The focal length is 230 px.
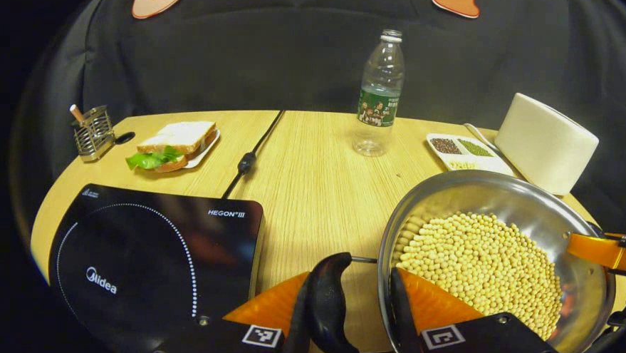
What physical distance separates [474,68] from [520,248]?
587 millimetres

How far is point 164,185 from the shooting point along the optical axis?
29.4cm

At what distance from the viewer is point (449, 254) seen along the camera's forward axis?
0.600 ft

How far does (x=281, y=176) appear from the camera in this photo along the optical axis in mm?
323

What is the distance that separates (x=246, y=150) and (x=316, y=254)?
0.238 m

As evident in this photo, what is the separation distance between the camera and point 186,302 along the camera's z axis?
0.390 feet

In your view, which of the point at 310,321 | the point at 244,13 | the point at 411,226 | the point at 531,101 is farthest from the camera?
the point at 244,13

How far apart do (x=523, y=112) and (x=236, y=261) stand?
551 millimetres

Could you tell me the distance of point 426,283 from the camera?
4.32 inches

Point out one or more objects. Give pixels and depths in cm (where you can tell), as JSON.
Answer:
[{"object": "black induction cooktop", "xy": [138, 252]}, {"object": "wire holder", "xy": [90, 132]}, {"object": "water bottle", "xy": [379, 96]}, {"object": "steel pot", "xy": [501, 190], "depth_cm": 19.9}, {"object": "plate", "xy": [199, 158], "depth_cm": 33.2}]

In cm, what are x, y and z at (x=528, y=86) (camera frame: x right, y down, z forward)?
(72.3, -35.5, 45.3)

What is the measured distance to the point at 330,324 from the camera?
9.4 cm

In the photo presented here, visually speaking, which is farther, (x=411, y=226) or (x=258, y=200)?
(x=258, y=200)

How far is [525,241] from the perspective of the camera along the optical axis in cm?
17.6

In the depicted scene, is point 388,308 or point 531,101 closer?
point 388,308

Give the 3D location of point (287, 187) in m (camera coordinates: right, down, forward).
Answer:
(-0.035, 0.017, 0.304)

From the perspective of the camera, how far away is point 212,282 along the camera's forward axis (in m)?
0.137

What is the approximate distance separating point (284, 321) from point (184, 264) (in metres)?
0.105
